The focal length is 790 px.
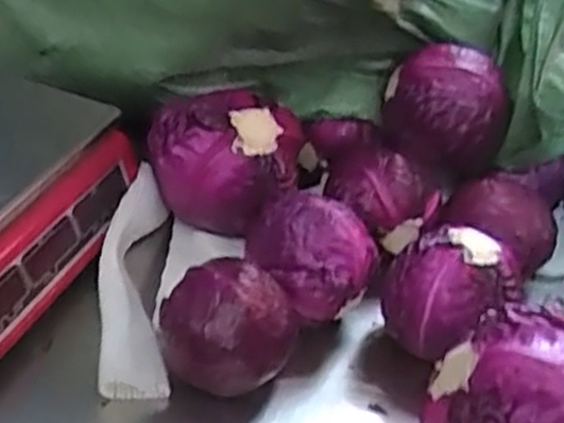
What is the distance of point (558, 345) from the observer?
469 mm

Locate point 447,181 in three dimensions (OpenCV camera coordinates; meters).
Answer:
(0.159, -0.029, 0.761)

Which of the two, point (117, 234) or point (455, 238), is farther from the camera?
point (117, 234)

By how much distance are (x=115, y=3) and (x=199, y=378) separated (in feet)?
1.03

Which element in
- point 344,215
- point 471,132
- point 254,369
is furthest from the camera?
point 471,132

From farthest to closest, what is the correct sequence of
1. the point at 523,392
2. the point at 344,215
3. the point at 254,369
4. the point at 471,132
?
the point at 471,132 > the point at 344,215 > the point at 254,369 > the point at 523,392

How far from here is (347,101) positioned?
0.75 meters

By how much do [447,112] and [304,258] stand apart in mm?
183

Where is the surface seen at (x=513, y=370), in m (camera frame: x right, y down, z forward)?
(0.137, 0.094, 0.469)

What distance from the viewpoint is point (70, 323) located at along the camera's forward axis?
2.000 feet

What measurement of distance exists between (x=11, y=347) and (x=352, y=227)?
0.879ft

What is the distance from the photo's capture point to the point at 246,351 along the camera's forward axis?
1.790 feet

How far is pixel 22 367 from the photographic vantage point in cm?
58.7

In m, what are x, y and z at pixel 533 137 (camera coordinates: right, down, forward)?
(0.213, -0.062, 0.671)

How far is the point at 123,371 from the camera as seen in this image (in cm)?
57.1

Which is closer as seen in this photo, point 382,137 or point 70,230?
point 70,230

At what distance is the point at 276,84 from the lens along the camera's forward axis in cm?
73.1

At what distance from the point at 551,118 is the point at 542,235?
0.318ft

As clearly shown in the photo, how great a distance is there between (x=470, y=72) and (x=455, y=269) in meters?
0.18

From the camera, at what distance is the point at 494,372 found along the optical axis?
0.47 meters

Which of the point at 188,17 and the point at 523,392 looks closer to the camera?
the point at 523,392

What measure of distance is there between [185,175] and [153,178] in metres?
0.06

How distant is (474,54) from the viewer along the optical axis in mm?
680
